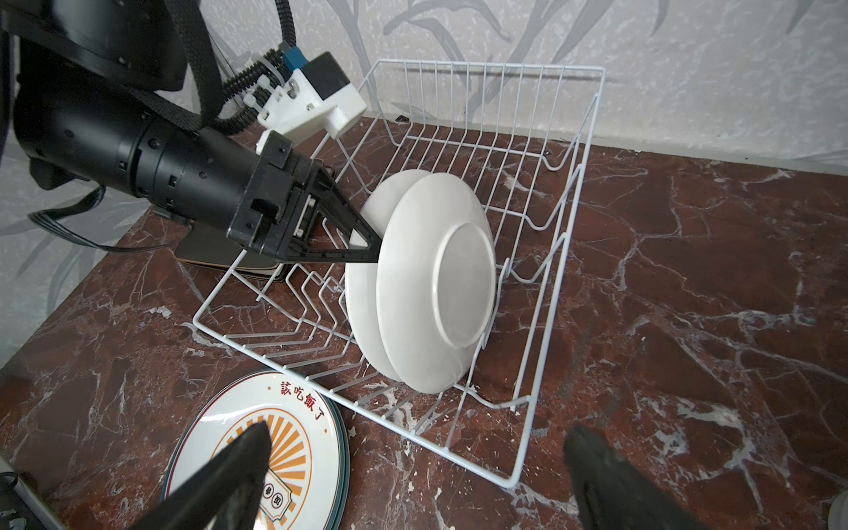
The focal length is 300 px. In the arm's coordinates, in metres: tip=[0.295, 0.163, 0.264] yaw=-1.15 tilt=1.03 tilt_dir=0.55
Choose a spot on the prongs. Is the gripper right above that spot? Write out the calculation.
Prongs: pixel (305, 286)
Going straight down, the gripper lands at: (449, 451)
Error right in the picture ≈ -0.211 m
Error up in the picture ≈ 0.205 m
Picture right, in the arm's axes = (cos(yaw), sin(yaw)) = (cos(-1.15), sin(-1.15)) = (0.408, -0.913)
Picture up, in the arm's axes = (-sin(yaw), cos(yaw)) = (0.913, 0.408)
Move = error right × picture right + error up × picture up = -0.211 × (0.408, -0.913) + 0.205 × (0.913, 0.408) = (0.101, 0.276) m
New position = tip + move = (0.295, 0.163) + (0.101, 0.276) = (0.396, 0.439) m
Distance to move = √(0.101² + 0.276²) = 0.294 m
Lined up (within 0.02 m)? 0.294 ≥ 0.02, so no
